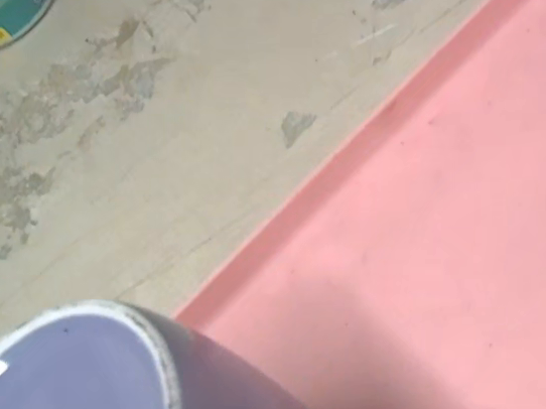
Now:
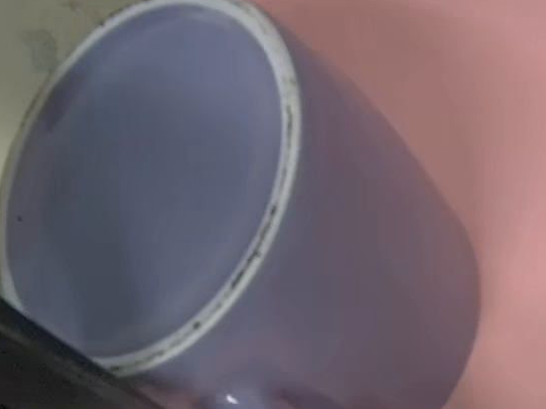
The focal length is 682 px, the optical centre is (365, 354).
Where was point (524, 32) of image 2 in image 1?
out of view
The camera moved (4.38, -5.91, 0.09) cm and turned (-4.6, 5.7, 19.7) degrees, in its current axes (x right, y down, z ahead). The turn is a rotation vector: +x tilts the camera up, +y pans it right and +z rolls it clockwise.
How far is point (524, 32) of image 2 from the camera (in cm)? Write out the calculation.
Same point in image 1: out of view, so can't triangulate
Depth by eye ~ 19.6 cm
